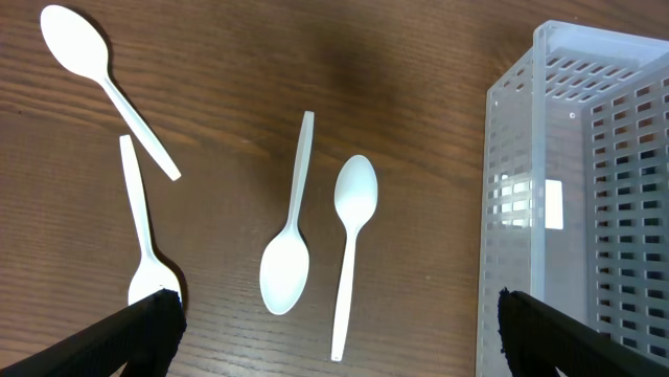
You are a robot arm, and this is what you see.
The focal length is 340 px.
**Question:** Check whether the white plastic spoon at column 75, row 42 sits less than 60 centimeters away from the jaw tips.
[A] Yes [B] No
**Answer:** A

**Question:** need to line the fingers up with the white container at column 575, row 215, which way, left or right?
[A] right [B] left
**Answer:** A

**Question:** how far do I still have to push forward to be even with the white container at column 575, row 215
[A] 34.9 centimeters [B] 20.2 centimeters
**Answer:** B

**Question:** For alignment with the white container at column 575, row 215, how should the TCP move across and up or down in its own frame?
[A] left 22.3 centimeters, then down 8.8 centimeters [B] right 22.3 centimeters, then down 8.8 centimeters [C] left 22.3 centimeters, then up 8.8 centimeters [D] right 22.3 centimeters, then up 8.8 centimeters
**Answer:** B

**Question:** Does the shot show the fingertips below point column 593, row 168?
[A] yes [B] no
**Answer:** A

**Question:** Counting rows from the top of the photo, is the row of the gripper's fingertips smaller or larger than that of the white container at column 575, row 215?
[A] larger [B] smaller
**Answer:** A

